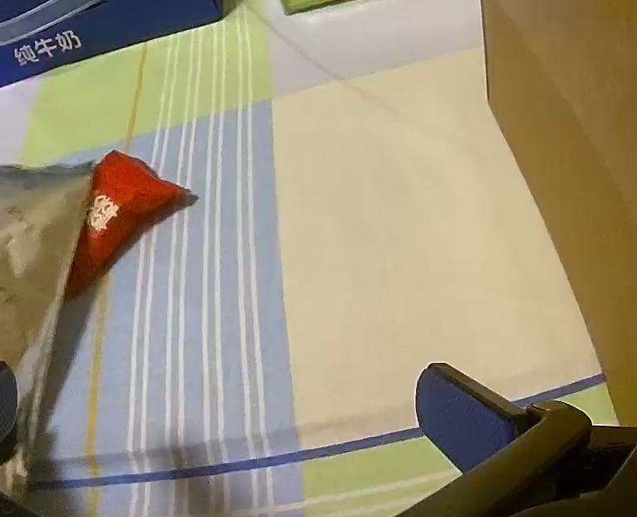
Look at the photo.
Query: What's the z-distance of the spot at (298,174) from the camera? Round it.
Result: 26 centimeters
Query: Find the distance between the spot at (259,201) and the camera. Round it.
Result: 26 centimeters
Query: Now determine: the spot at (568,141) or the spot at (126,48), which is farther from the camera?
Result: The spot at (126,48)
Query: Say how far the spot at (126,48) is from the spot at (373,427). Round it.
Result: 28 centimeters
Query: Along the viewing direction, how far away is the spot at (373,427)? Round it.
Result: 19 centimeters
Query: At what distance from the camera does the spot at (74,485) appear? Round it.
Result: 20 centimeters
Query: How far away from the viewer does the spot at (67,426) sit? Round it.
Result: 21 centimeters
